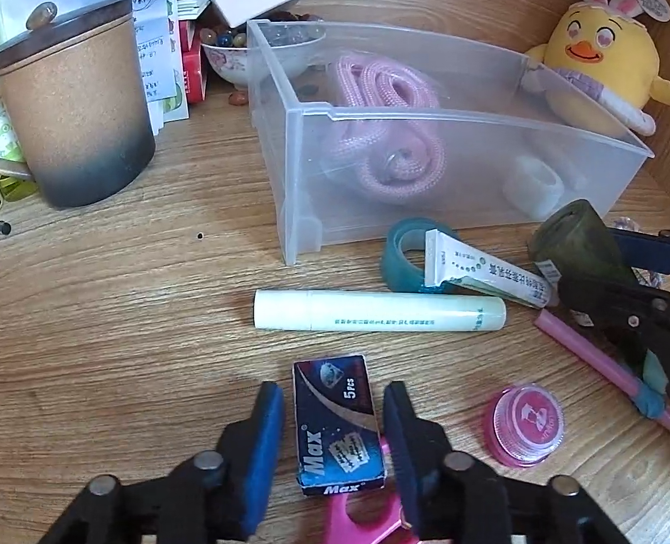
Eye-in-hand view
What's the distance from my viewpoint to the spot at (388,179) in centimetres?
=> 14.8
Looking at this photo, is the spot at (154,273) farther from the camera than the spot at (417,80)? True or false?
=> False
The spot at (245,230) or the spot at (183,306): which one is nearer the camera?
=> spot at (183,306)
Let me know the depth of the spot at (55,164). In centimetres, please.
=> 15.1
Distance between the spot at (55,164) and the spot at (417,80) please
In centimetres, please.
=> 23.6
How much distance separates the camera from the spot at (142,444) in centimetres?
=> 10.8
